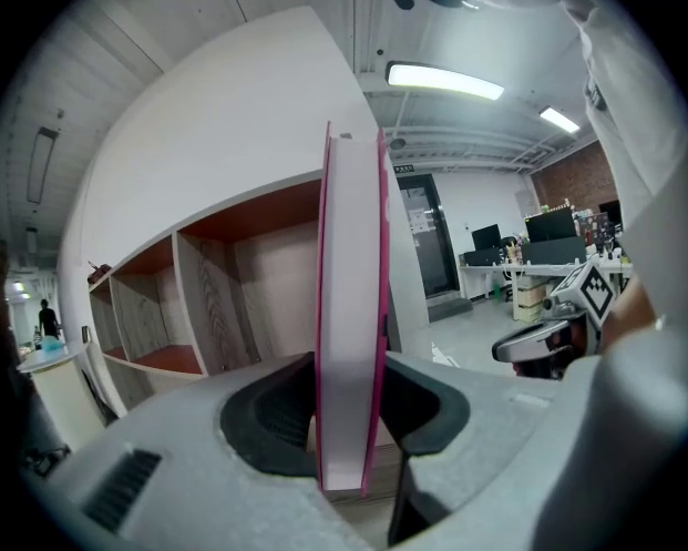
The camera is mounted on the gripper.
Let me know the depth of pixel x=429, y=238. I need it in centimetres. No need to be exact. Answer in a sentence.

The range from the camera to pixel x=429, y=238 is 305cm.

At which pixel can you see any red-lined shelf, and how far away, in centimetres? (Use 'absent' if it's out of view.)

x=211, y=268, 22cm

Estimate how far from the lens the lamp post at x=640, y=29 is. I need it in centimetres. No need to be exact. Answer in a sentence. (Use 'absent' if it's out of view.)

absent

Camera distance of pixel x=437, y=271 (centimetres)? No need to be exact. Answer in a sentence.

The estimated depth of pixel x=437, y=271 from the camera is 305cm.

